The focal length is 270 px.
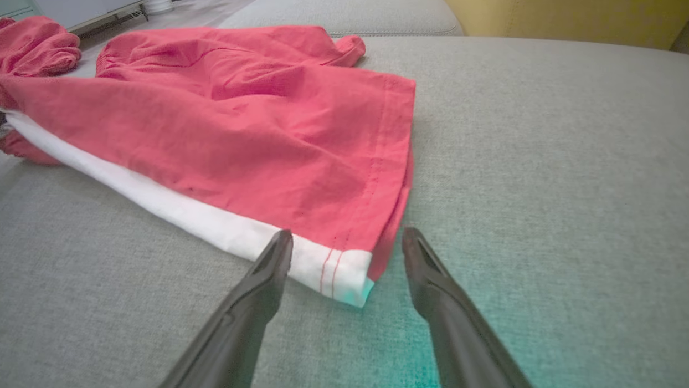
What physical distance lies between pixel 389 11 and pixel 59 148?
1.940 ft

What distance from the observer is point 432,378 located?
9.3cm

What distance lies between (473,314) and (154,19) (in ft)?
11.648

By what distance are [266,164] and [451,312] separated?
114 mm

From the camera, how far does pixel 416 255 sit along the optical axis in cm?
9.1

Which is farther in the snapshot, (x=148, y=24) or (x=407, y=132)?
(x=148, y=24)

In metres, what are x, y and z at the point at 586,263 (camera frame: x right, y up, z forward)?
(0.106, -0.030, 0.115)

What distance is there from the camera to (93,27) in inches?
83.77

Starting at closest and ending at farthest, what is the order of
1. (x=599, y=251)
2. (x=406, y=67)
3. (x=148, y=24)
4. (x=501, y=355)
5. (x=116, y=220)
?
1. (x=501, y=355)
2. (x=599, y=251)
3. (x=116, y=220)
4. (x=406, y=67)
5. (x=148, y=24)

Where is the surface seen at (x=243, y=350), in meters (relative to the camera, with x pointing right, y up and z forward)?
(-0.025, -0.039, 0.065)

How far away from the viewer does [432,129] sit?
184 mm

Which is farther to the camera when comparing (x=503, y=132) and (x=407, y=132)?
(x=503, y=132)

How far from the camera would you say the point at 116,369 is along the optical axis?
0.103 meters

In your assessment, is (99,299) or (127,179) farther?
(127,179)

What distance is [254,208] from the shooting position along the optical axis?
0.452 ft

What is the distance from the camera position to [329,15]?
576 millimetres

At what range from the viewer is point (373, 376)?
0.096 metres

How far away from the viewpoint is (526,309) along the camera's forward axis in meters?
0.105

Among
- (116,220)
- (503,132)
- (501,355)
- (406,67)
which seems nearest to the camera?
(501,355)

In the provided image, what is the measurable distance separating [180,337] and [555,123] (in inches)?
9.72

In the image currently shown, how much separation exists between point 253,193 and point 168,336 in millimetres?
74

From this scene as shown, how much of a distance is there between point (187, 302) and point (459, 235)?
12.9 cm

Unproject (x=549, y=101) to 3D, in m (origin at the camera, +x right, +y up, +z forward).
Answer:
(0.152, 0.069, 0.204)
